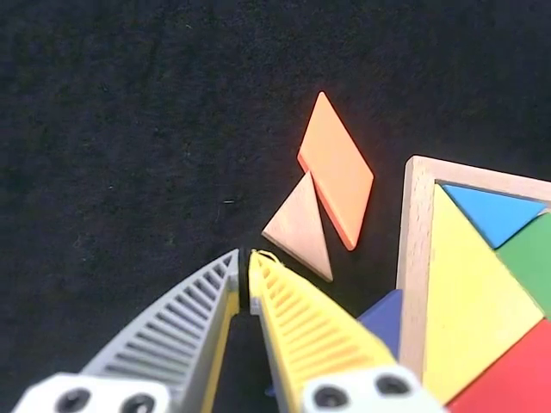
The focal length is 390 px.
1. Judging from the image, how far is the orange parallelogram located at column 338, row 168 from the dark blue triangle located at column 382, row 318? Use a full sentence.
Taking depth into account, the orange parallelogram located at column 338, row 168 and the dark blue triangle located at column 382, row 318 are 65 millimetres apart.
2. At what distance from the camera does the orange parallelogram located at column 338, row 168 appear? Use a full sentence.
The orange parallelogram located at column 338, row 168 sits 172 millimetres from the camera.
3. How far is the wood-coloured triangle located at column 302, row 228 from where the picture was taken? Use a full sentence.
The estimated depth of the wood-coloured triangle located at column 302, row 228 from the camera is 162 millimetres.
